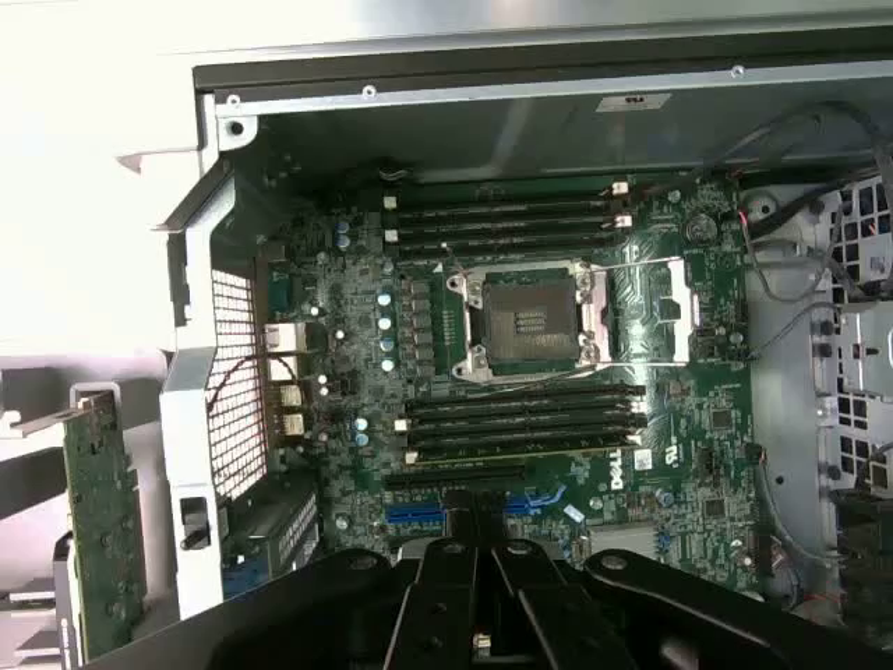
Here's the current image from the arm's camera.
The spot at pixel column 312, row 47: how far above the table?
Relative to the table, the height of the spot at pixel column 312, row 47 is 17 centimeters.
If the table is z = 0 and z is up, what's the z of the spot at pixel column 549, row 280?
Measured up from the table, the spot at pixel column 549, row 280 is at 2 centimeters.
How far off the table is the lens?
The camera is 37 centimeters above the table.
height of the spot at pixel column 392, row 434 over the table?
Measured up from the table, the spot at pixel column 392, row 434 is at 2 centimeters.
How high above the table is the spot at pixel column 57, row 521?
Relative to the table, the height of the spot at pixel column 57, row 521 is 0 centimeters.
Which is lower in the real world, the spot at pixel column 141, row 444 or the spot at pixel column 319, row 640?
The one that's lower is the spot at pixel column 141, row 444.
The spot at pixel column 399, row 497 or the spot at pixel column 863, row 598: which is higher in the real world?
Of the spot at pixel column 399, row 497 and the spot at pixel column 863, row 598, the spot at pixel column 863, row 598 is higher.
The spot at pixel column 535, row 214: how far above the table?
Measured up from the table, the spot at pixel column 535, row 214 is at 2 centimeters.
